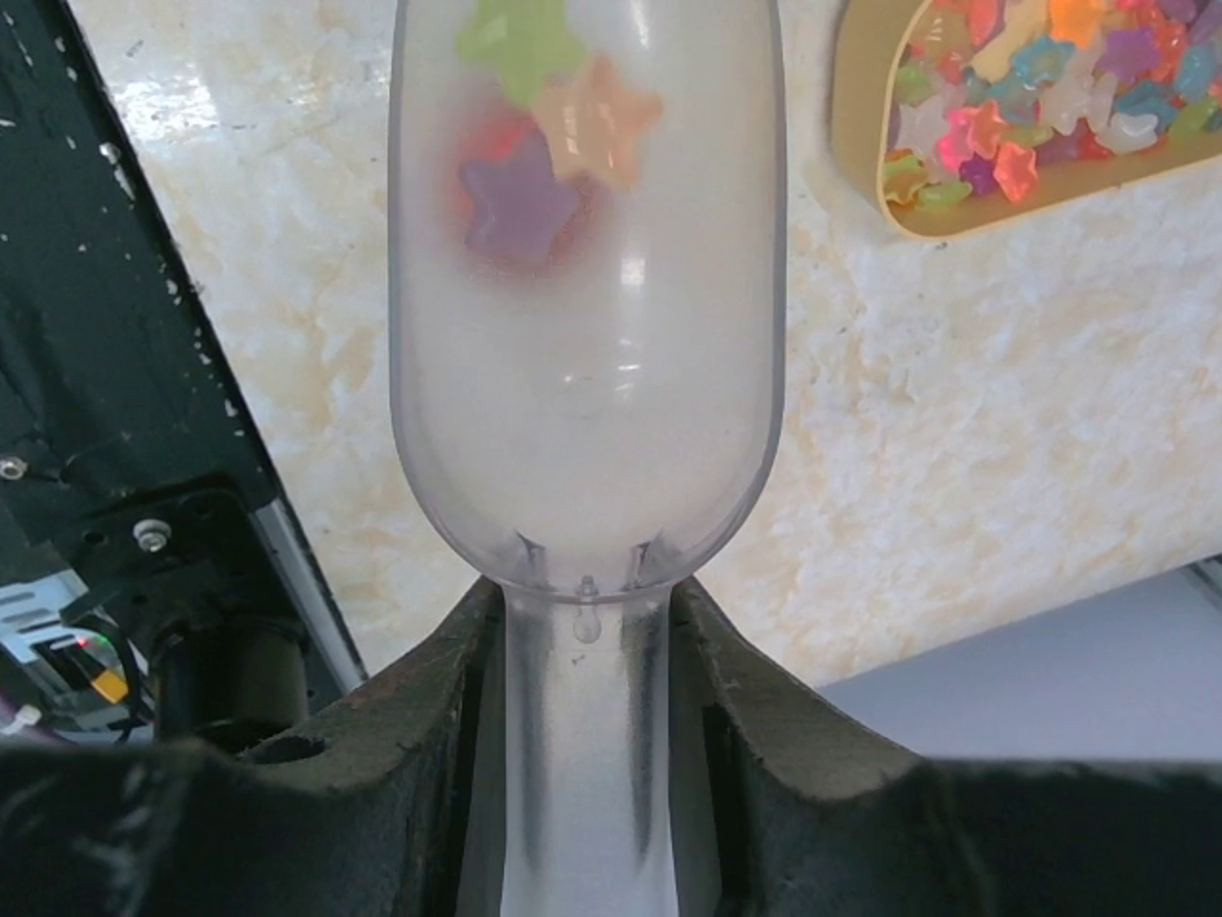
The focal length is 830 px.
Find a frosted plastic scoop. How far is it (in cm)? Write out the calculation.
Position in the image: (589, 109)
Edge pixels: (401, 457), (772, 457)
Apparent span = 772 − 401 = 371 px
True span ≈ 5.6 cm
Depth = focal length × true span ÷ apparent span = 830 × 5.6 ÷ 371 = 12.5 cm
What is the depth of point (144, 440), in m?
0.307
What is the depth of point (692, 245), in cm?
11.9
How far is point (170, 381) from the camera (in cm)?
29.6
